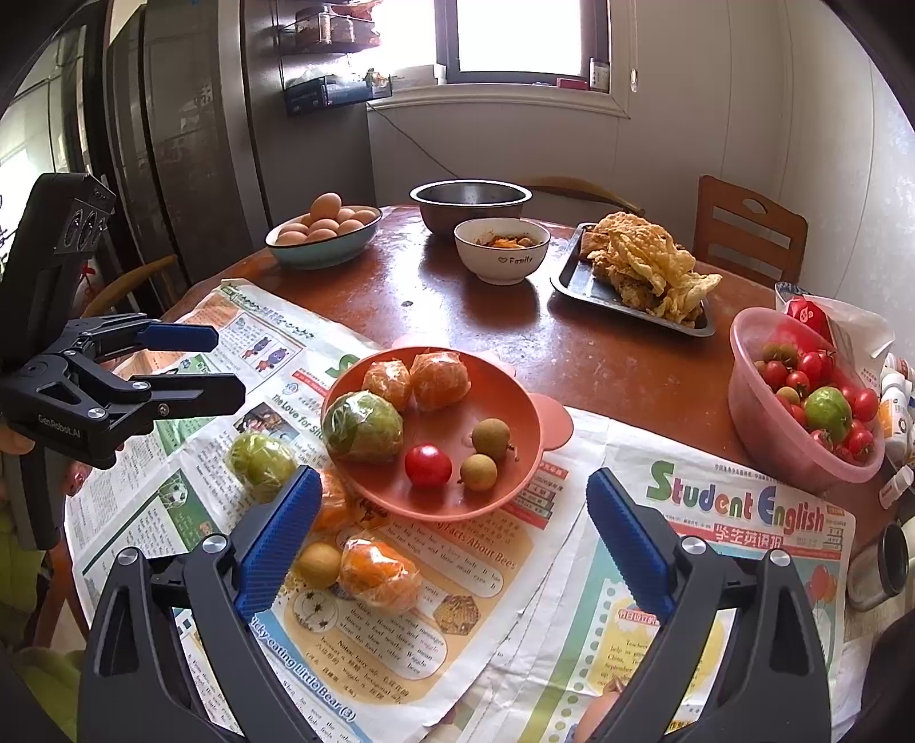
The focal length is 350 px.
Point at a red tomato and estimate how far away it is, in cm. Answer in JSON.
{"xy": [427, 465], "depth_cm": 20.2}
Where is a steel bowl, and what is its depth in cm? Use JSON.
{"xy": [481, 197], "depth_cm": 55.9}
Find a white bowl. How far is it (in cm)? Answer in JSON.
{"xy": [500, 267], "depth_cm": 36.9}
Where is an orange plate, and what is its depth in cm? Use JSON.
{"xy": [493, 395], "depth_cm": 25.8}
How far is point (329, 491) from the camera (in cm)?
17.8
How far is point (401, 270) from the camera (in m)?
0.45
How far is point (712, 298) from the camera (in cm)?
39.7
